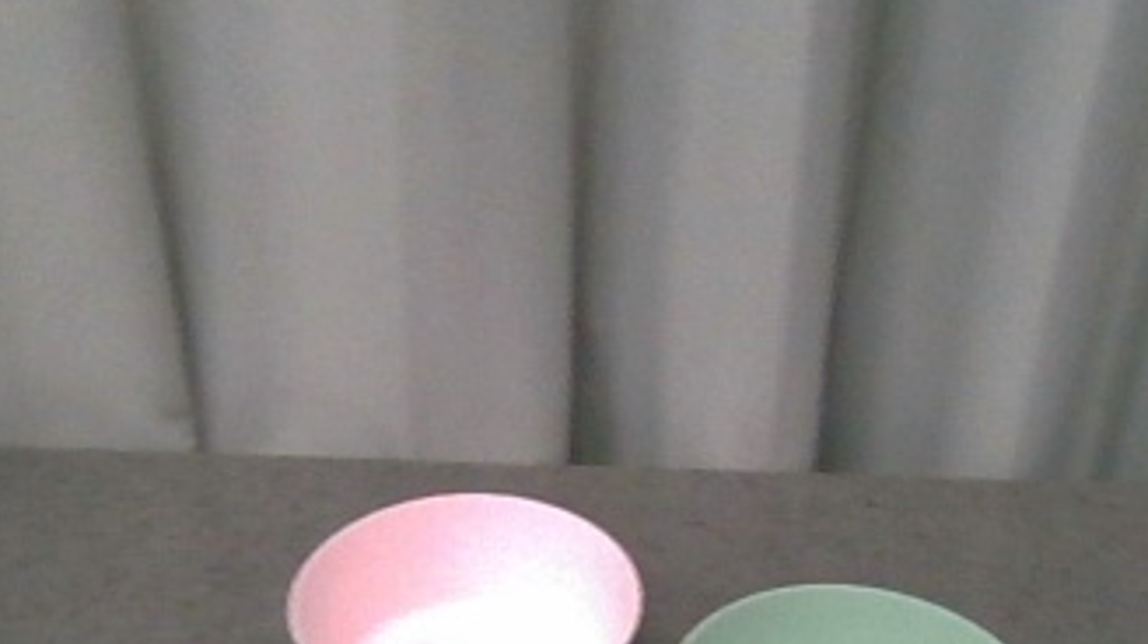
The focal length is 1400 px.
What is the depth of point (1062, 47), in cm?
53.5
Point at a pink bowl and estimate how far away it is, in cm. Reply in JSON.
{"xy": [463, 624], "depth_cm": 52.9}
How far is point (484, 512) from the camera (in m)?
0.530
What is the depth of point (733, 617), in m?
0.467
